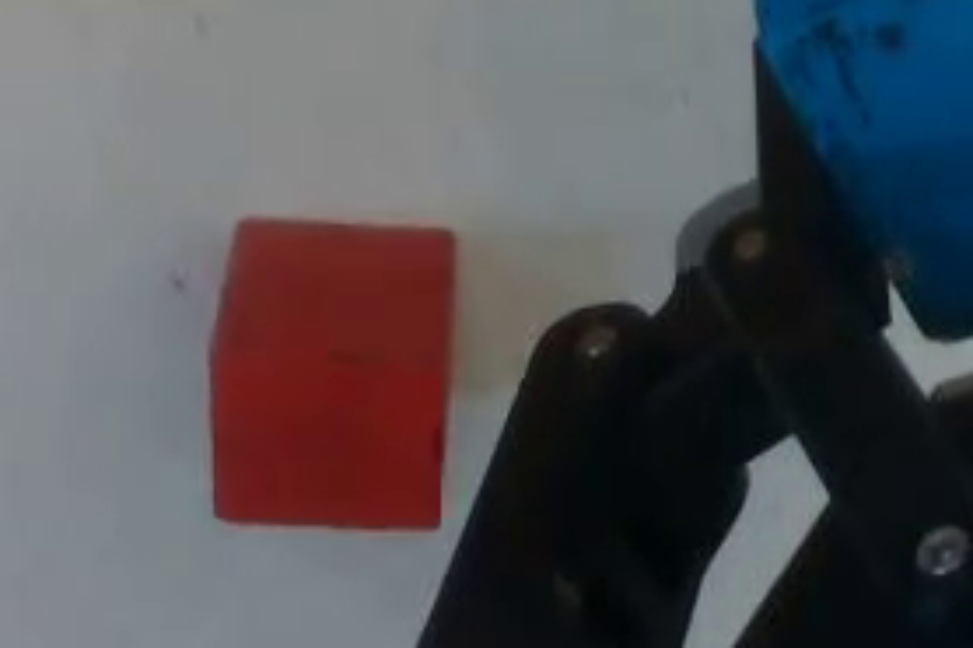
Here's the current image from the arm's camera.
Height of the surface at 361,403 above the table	4.9 centimeters
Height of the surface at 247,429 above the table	5.0 centimeters
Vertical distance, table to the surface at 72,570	0.0 centimeters
